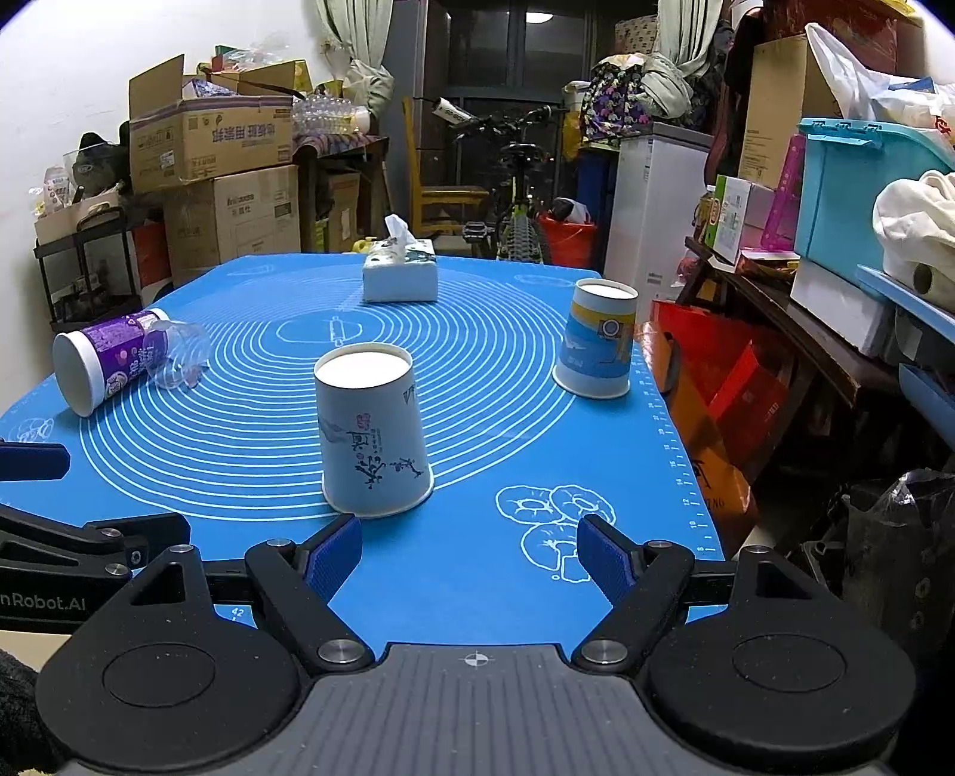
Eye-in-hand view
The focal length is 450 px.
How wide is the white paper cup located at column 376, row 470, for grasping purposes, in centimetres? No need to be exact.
5
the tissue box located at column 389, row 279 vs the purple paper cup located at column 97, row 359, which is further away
tissue box
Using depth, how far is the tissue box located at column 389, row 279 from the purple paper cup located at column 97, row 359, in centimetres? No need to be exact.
33
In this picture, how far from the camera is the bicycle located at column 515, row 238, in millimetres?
857
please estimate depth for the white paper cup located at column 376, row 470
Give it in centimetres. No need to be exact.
22
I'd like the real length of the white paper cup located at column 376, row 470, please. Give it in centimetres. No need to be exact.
9
